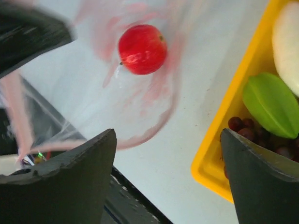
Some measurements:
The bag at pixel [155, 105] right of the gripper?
Nope.

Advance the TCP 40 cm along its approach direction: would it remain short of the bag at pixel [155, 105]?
Nope.

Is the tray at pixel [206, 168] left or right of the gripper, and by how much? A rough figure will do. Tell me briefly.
For the tray at pixel [206, 168]: 5 cm right.

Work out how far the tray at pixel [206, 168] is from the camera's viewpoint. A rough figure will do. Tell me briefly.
30 cm or so.

